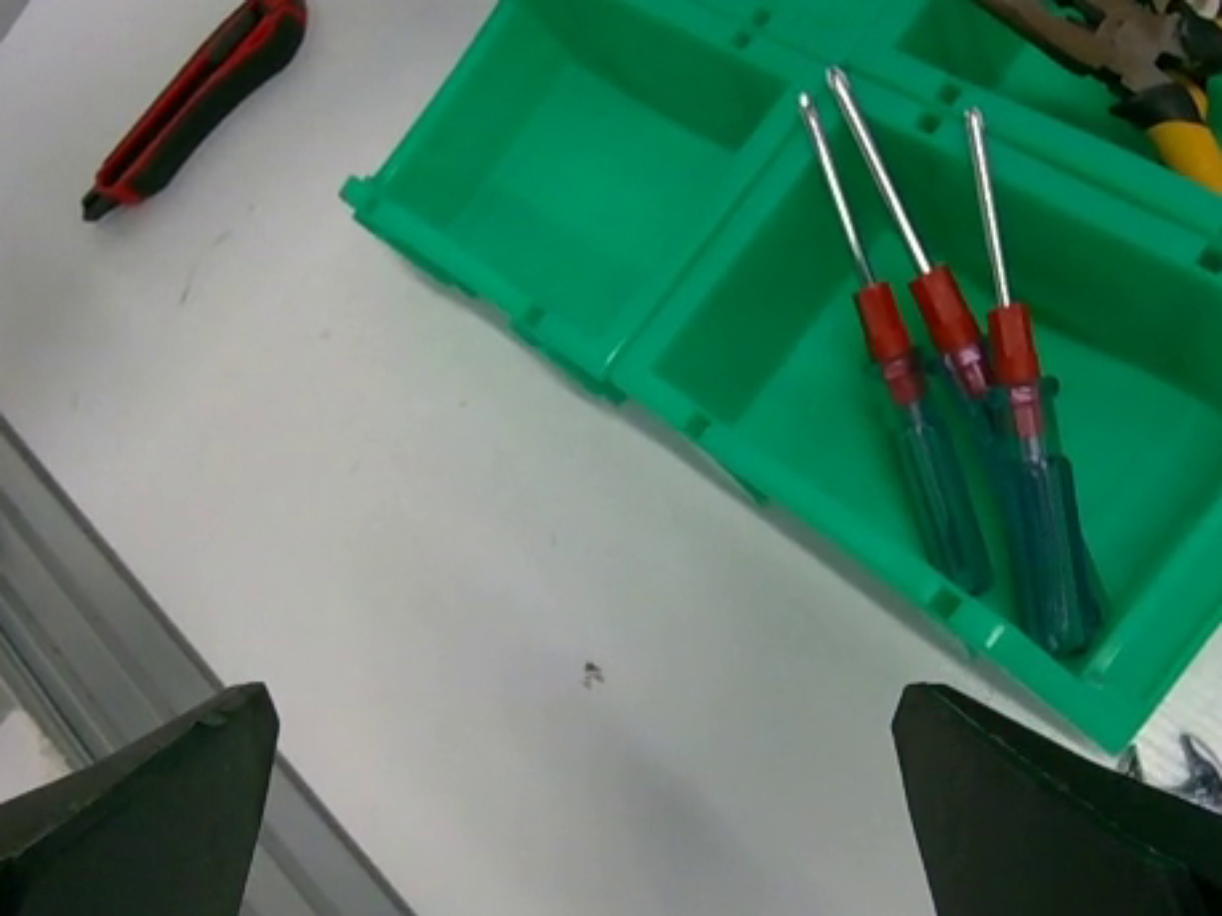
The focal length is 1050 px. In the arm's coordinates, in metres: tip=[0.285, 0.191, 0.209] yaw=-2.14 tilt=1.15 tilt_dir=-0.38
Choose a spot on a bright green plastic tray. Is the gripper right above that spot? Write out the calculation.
Bright green plastic tray: at (611, 177)
Going straight down, the gripper lands at: (854, 776)
Offset right in the picture: about -0.079 m
Offset up in the picture: about 0.244 m
Picture right, in the arm's axes = (cos(yaw), sin(yaw)) = (cos(-2.14), sin(-2.14)) = (-0.539, -0.842)
Picture up, in the arm's axes = (-sin(yaw), cos(yaw)) = (0.842, -0.539)
Move = offset right * picture right + offset up * picture up = -0.079 * (-0.539, -0.842) + 0.244 * (0.842, -0.539) = (0.248, -0.065) m
New position = tip + move = (0.285, 0.191) + (0.248, -0.065) = (0.533, 0.126) m
Length of the move = sqrt(0.248^2 + (-0.065)^2) = 0.256 m
Lined up (within 0.02 m)? 0.256 >= 0.02, so no
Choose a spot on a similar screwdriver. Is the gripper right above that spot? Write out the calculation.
Similar screwdriver: at (930, 459)
Going straight down, the gripper lands at: (854, 776)
Offset right in the picture: about 0.038 m
Offset up in the picture: about 0.092 m
Picture right, in the arm's axes = (cos(yaw), sin(yaw)) = (cos(-2.14), sin(-2.14)) = (-0.539, -0.842)
Picture up, in the arm's axes = (-sin(yaw), cos(yaw)) = (0.842, -0.539)
Move = offset right * picture right + offset up * picture up = 0.038 * (-0.539, -0.842) + 0.092 * (0.842, -0.539) = (0.057, -0.082) m
New position = tip + move = (0.285, 0.191) + (0.057, -0.082) = (0.342, 0.109) m
Length of the move = sqrt(0.057^2 + (-0.082)^2) = 0.100 m
Lined up (within 0.02 m)? 0.100 >= 0.02, so no
